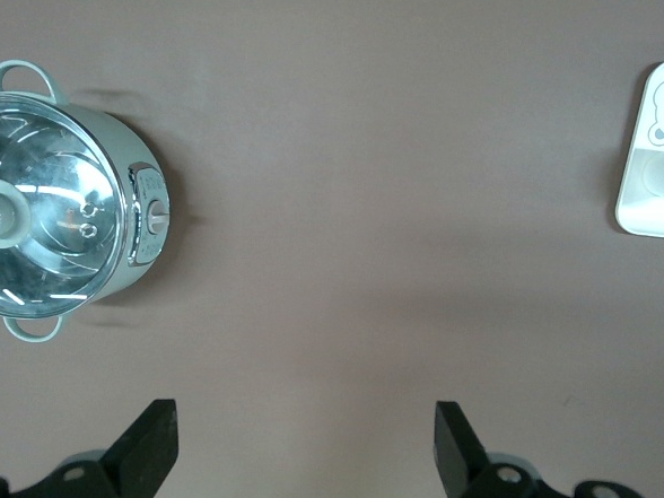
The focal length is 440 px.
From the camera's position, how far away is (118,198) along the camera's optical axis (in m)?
0.467

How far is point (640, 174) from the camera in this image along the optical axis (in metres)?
0.570

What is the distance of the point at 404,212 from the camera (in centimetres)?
59.2

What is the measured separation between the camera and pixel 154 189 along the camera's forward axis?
518mm

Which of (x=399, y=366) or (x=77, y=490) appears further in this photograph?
(x=399, y=366)

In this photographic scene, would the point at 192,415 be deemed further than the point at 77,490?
Yes

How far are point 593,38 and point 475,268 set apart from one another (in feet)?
1.057

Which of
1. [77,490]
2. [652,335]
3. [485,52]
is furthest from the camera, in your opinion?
[652,335]

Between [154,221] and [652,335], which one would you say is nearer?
[154,221]

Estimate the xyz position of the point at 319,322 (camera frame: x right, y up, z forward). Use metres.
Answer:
(-0.018, -0.104, 0.620)

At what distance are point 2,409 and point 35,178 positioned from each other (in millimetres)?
378

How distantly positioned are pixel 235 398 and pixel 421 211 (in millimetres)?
382

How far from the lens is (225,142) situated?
0.583 m

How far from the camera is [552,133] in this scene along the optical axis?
57.0 centimetres

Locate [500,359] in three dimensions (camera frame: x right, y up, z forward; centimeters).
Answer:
(24.2, -15.9, 62.2)

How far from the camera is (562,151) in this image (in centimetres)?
57.4

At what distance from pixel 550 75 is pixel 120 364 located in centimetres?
71.3

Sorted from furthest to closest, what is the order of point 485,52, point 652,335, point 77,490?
point 652,335 → point 485,52 → point 77,490

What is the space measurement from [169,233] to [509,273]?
473 mm

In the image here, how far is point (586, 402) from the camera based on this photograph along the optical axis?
628 mm

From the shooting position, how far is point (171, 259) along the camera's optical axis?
61.1 cm

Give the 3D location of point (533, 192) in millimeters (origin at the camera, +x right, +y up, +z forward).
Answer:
(269, 75, 583)

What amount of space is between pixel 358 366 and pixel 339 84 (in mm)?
388
